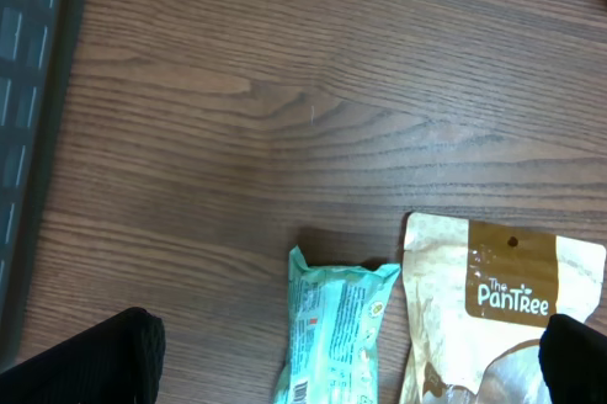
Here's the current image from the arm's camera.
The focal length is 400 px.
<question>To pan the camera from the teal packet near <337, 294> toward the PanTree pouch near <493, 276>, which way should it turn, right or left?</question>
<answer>Right</answer>
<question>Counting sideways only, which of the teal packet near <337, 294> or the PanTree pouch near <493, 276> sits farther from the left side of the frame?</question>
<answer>The PanTree pouch</answer>
